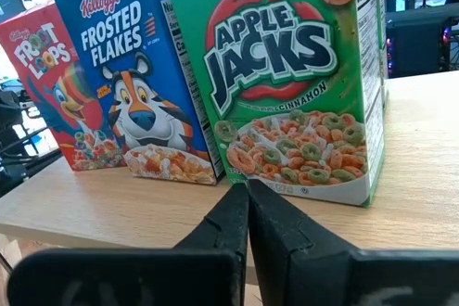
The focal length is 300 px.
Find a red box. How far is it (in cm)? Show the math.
Pixel: (33, 37)
Opposite edges: (22, 13), (97, 168)
Size in the image = √((97 − 22)² + (168 − 13)²) = 172 px
Physical size ≈ 12.0 cm
Depth = focal length × physical size / size in the image = 300 × 12.0 / 172 = 20.9 cm
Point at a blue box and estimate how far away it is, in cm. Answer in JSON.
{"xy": [114, 4], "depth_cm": 14.5}
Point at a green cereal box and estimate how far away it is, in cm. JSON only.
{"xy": [279, 27], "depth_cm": 10.9}
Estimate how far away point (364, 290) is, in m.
0.04
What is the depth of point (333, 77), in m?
0.11
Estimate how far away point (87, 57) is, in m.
0.17
